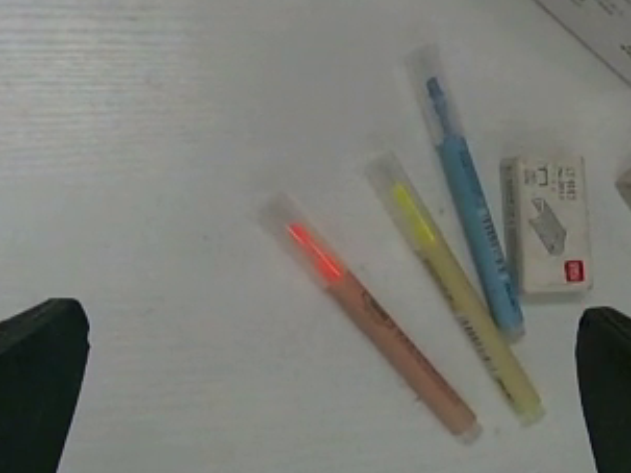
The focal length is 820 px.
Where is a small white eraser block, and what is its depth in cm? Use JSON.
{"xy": [546, 230], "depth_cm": 31.3}
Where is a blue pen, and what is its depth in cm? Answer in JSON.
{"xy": [427, 69], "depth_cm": 32.3}
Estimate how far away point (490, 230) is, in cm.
31.4
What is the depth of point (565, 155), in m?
0.319
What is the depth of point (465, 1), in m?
0.331
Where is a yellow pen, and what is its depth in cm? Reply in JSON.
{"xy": [398, 194], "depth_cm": 31.3}
